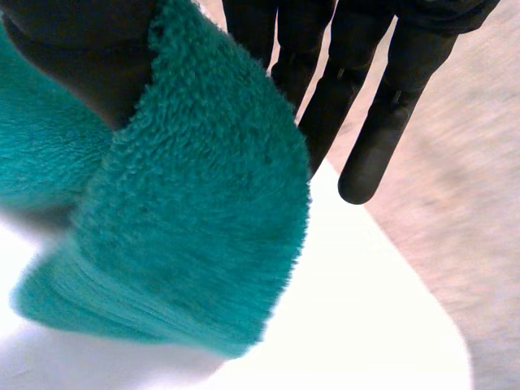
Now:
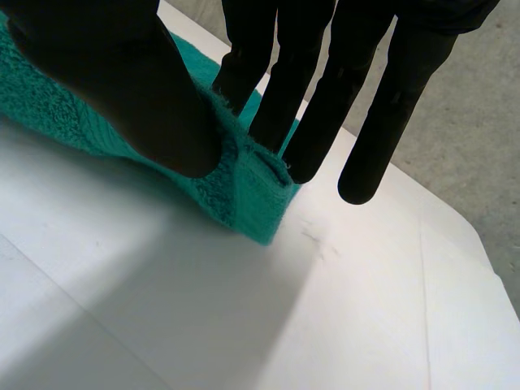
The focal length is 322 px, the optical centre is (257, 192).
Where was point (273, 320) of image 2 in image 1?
out of view
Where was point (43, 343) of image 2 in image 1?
out of view
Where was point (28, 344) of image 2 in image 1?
out of view
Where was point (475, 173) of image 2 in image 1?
[484, 297]
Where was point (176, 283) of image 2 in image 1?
out of view
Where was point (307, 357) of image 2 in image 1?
out of view
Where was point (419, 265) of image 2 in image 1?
out of view
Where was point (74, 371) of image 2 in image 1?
out of view
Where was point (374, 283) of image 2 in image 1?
out of view
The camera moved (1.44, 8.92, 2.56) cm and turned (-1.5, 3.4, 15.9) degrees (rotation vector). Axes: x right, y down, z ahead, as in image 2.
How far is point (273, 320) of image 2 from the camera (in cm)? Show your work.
In image 1: out of view, so can't triangulate
Estimated depth ≈ 18.6 cm
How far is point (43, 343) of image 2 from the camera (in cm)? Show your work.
In image 1: out of view, so can't triangulate
Estimated depth ≈ 12.4 cm
